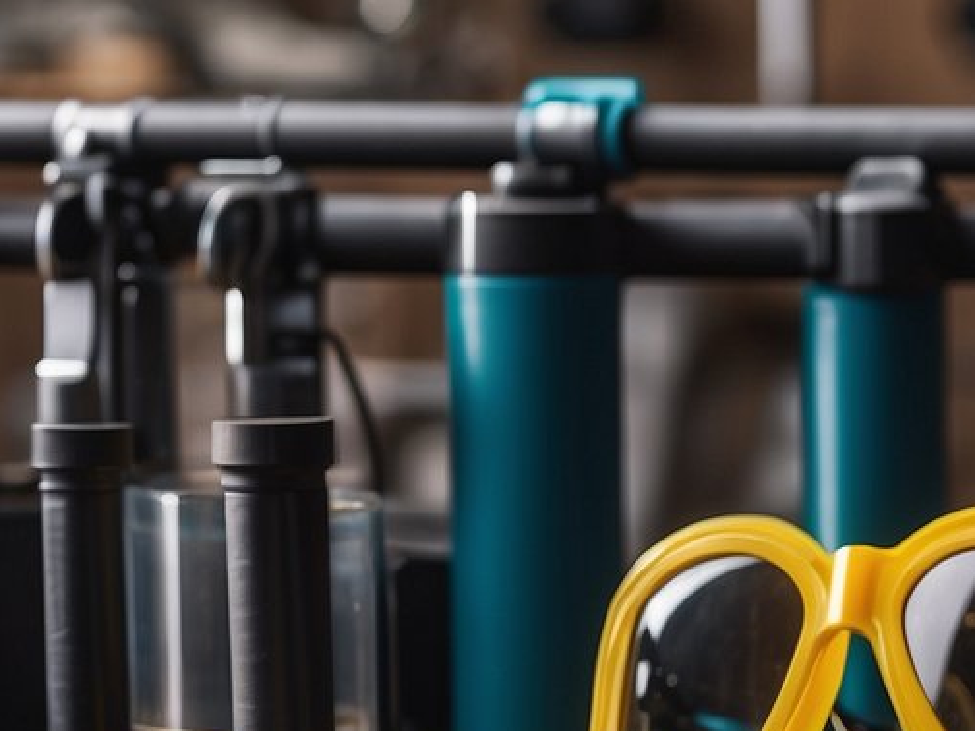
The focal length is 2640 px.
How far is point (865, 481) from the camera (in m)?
1.11
